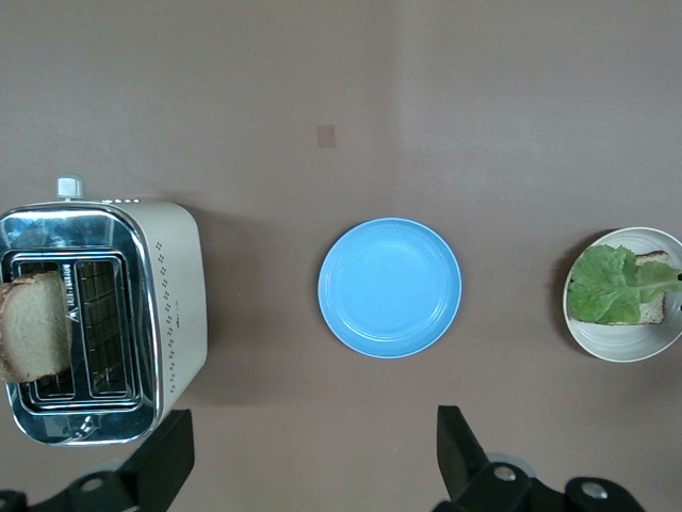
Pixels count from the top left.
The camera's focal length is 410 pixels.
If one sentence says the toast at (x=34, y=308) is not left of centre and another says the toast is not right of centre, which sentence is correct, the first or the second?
The second

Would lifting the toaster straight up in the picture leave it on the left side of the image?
Yes

